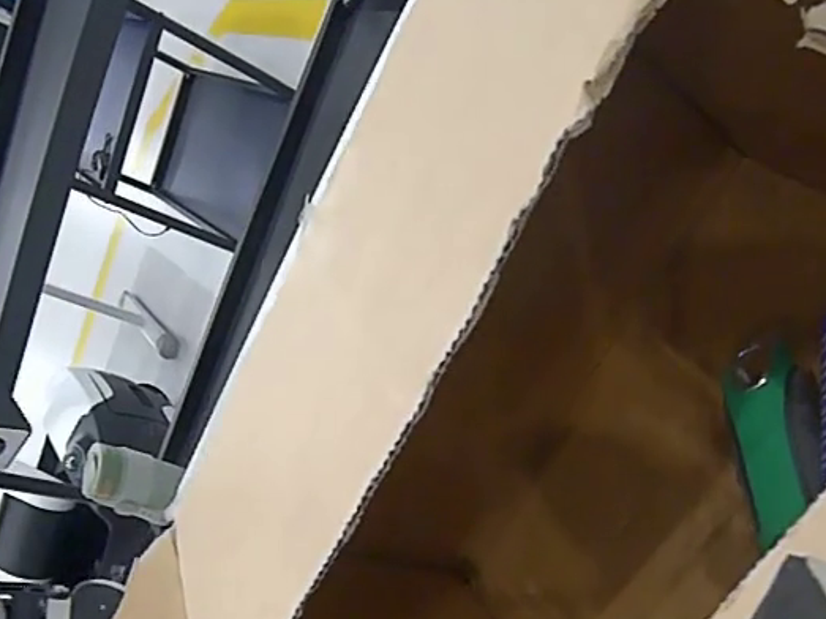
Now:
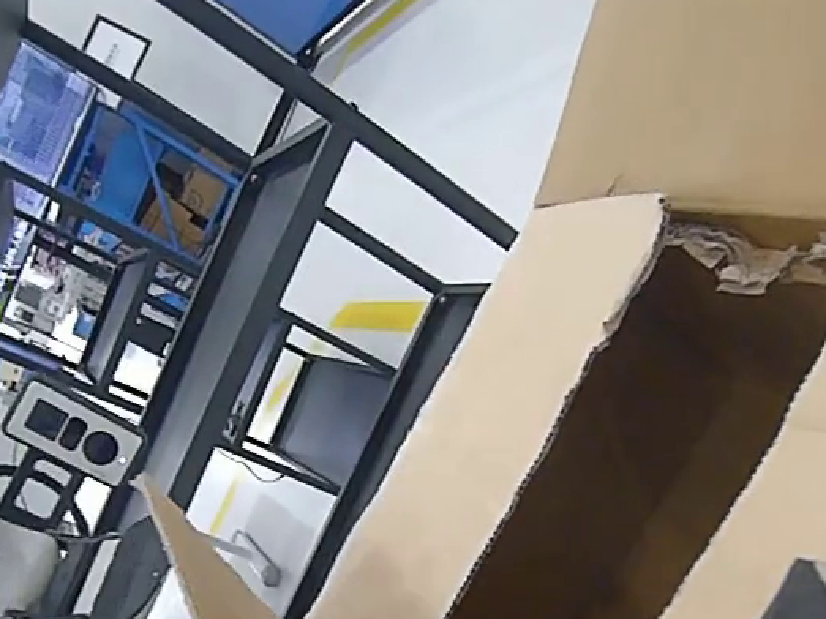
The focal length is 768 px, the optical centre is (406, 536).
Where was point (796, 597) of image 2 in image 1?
on the gripper
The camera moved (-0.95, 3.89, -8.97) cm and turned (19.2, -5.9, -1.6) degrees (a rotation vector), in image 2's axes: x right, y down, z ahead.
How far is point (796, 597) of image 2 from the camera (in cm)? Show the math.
Same point in image 1: it moves with the camera, so can't triangulate
Depth by eye ≈ 9.2 cm
